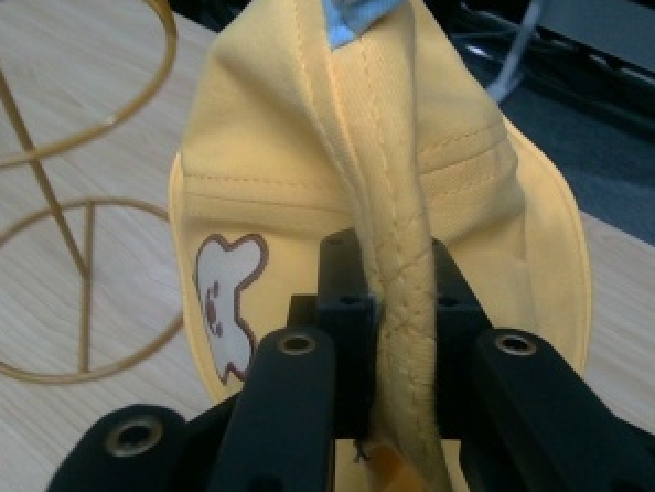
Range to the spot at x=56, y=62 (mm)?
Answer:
507 mm
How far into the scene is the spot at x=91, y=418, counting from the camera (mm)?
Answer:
290 mm
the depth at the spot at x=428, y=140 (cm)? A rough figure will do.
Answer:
13 cm
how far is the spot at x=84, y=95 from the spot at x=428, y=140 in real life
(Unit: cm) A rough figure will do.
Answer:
46 cm
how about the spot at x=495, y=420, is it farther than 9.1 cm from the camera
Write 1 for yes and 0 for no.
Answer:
0
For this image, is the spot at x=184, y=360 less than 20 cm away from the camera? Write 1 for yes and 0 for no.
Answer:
0
